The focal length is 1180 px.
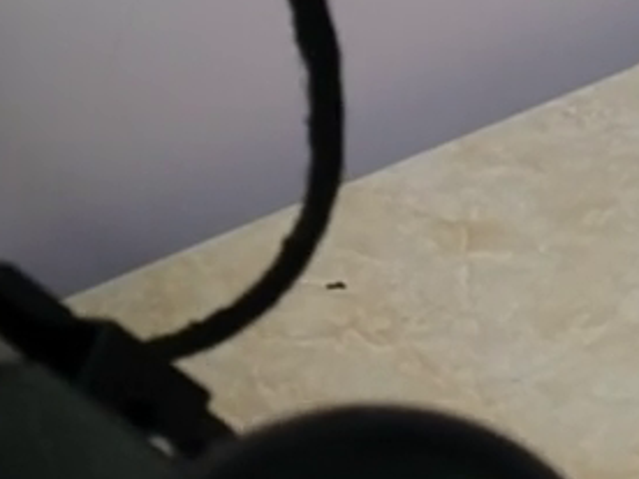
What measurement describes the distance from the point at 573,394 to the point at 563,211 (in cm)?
14.5

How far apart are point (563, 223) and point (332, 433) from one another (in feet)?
1.794

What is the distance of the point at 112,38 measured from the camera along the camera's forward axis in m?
0.667

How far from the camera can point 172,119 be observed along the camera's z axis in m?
0.708

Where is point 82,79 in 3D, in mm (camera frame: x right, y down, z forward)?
(-137, -91, 673)

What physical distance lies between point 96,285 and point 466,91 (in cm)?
27.4

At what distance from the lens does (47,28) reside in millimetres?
649

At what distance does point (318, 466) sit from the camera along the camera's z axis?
10.5cm

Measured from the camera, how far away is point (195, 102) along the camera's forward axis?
2.324 feet

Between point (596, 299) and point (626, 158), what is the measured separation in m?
0.130

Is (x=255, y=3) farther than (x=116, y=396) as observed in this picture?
Yes

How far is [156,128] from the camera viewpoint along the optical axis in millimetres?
706

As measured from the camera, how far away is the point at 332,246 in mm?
664

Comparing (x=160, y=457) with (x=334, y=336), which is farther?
(x=334, y=336)

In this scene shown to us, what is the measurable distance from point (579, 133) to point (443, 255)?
0.139 metres

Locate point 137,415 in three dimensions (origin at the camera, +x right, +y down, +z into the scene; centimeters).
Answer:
(-2.8, 2.7, 18.5)

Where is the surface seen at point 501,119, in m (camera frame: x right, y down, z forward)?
(0.125, -0.083, 0.806)

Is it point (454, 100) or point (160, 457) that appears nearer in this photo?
point (160, 457)

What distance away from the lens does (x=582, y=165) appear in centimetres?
67.9

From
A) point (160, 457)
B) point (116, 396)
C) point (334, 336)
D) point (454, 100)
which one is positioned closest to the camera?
point (160, 457)

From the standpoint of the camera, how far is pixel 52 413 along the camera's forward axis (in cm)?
14.4

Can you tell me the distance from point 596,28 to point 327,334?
33.5cm

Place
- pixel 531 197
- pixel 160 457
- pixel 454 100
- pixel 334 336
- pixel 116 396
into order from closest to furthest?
pixel 160 457, pixel 116 396, pixel 334 336, pixel 531 197, pixel 454 100
